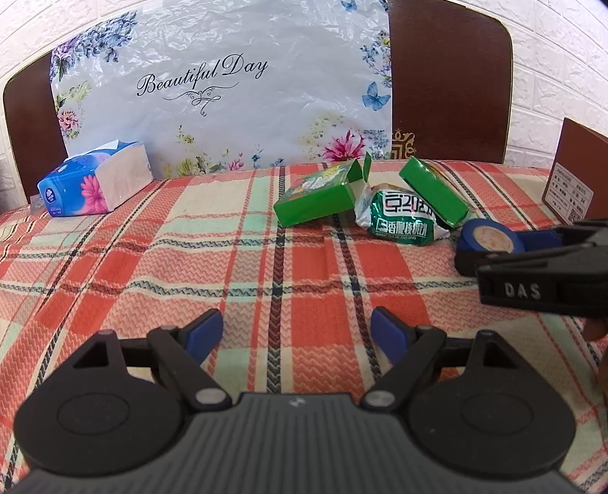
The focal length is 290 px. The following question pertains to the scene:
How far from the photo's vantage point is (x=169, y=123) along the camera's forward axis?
0.32 meters

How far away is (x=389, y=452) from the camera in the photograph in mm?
45

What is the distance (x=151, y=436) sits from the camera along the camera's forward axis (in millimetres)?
44

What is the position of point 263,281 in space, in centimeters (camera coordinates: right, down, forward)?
(-2.5, 2.2, 17.7)

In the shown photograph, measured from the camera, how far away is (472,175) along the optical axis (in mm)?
302

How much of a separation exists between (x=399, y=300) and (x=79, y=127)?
0.46 m

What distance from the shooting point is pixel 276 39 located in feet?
0.90

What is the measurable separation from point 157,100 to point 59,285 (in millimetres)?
256

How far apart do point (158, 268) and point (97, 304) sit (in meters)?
0.05

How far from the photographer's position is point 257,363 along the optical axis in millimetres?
131

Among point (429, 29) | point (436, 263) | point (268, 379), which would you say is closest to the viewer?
point (268, 379)

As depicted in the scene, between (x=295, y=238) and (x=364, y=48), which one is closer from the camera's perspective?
(x=295, y=238)

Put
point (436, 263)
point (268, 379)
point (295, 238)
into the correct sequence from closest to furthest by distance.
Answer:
point (268, 379) → point (436, 263) → point (295, 238)

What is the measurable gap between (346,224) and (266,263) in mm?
75

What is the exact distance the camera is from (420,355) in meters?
0.08

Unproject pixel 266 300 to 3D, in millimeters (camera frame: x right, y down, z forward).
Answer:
(-22, 31, 164)

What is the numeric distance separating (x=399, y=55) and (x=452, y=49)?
0.271 feet

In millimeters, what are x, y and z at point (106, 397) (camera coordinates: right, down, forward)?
(-49, 37, 51)

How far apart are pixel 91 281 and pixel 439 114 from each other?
17.21 inches

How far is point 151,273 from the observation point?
0.604 feet

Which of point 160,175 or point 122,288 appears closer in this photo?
point 122,288

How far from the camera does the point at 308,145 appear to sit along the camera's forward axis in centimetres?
35.3
